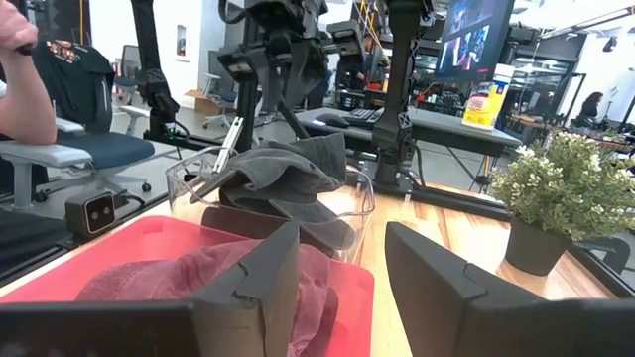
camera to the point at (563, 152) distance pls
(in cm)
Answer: 43.0 centimeters.
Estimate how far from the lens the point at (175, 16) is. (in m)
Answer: About 4.874 meters.
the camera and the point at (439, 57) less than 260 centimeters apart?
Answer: Yes.
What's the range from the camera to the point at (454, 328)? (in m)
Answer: About 0.064 meters.
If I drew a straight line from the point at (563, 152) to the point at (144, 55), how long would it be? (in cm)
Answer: approx 84.9 centimeters
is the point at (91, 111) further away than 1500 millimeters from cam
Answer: Yes.
